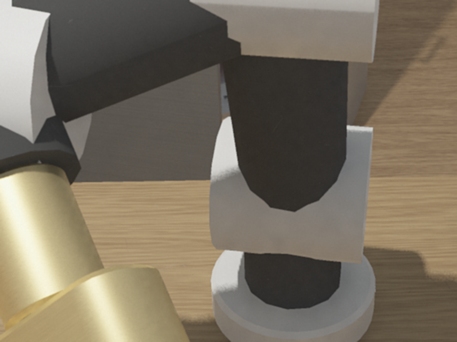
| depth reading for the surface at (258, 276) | 73.6 cm |
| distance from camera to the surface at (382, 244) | 85.1 cm |
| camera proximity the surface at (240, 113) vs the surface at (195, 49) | the surface at (195, 49) |
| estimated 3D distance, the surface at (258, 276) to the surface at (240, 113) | 18.8 cm |
